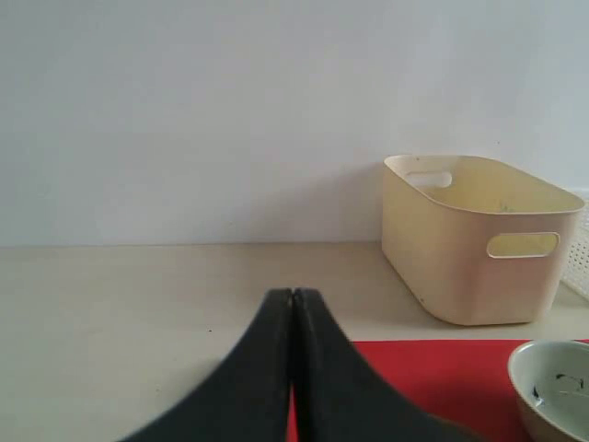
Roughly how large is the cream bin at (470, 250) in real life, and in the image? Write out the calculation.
True span ≈ 24.4 cm
Opposite edges: (381, 237), (570, 244)
Span in pixels = sqrt((570 - 381)^2 + (244 - 237)^2) = 189 px
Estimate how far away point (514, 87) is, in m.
0.638
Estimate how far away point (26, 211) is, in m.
0.651
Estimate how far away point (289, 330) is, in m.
0.094
